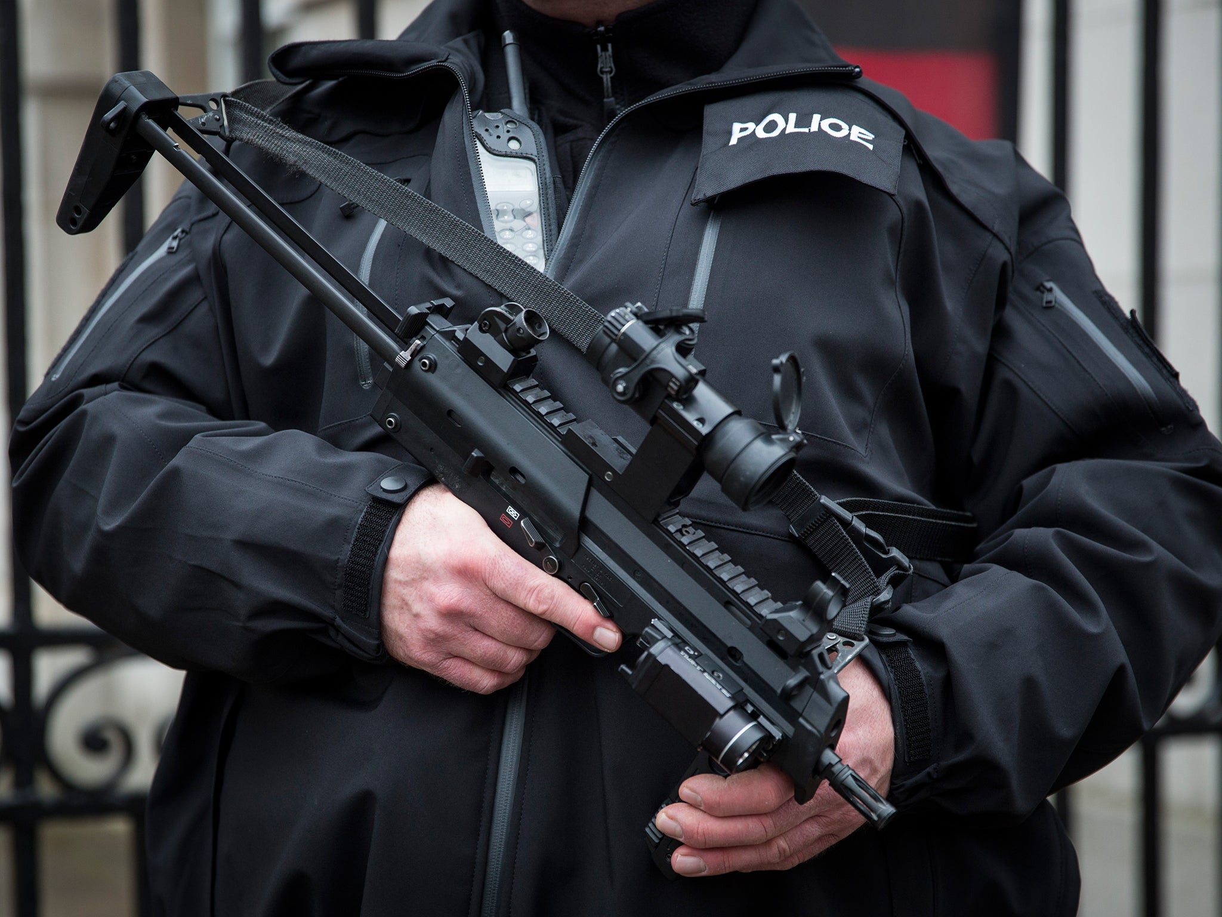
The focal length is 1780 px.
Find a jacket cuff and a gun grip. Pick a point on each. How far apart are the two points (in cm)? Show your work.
Jacket cuff: at (372, 560), depth ≈ 106.2 cm
Gun grip: at (663, 840), depth ≈ 104.3 cm
Difference across the image ≈ 23.8 cm
Depth difference = 106.2 - 104.3 = 1.9 cm
Total distance = √(difference across the image² + depth difference²) = √(23.8² + 1.9²) = 23.9 cm
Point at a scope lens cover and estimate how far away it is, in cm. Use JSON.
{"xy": [787, 391], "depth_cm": 98.2}
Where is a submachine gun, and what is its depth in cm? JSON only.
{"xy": [565, 462], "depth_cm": 105.4}
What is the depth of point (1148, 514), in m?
1.156
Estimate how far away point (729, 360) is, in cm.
110.7
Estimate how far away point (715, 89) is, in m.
1.165
